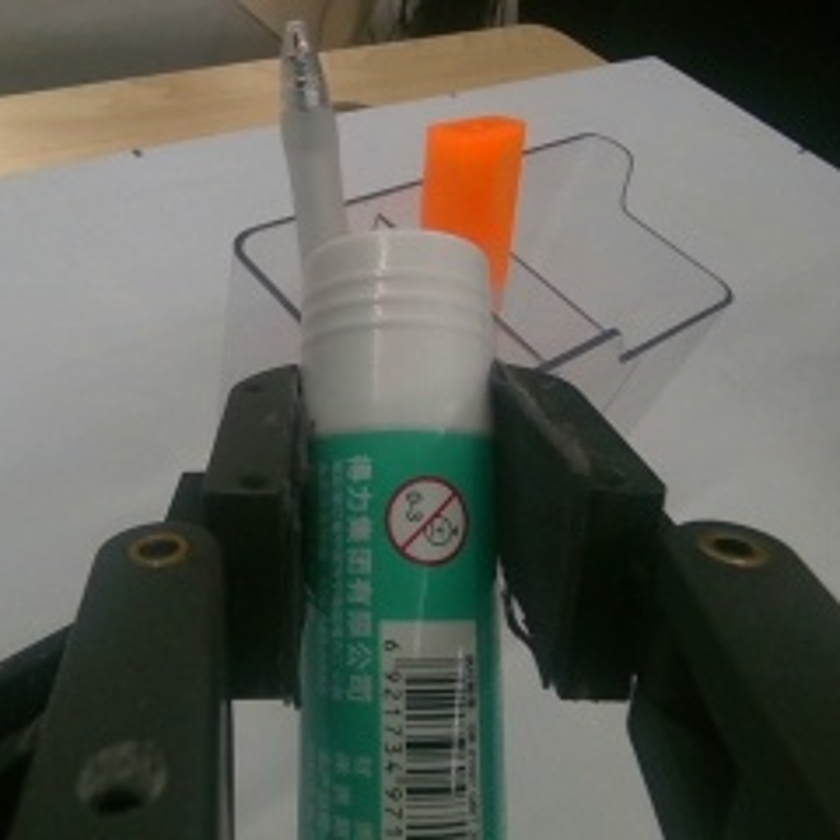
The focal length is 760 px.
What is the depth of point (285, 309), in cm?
14.7
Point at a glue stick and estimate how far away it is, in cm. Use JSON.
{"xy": [397, 523], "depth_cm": 9.1}
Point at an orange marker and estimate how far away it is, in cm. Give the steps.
Location: (470, 183)
Edges: (420, 203), (514, 210)
Size in the image = sqrt((514 - 420)**2 + (210 - 203)**2) = 94 px
Physical size ~ 2.2 cm
Distance = focal length * physical size / size in the image = 760 * 2.2 / 94 = 17.8 cm
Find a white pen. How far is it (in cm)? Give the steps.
Location: (313, 159)
Edges: (283, 150), (339, 142)
Size in the image = sqrt((339 - 283)**2 + (150 - 142)**2) = 57 px
Physical size ~ 1.1 cm
Distance = focal length * physical size / size in the image = 760 * 1.1 / 57 = 14.7 cm
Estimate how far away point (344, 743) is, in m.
0.087
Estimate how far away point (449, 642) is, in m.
0.089
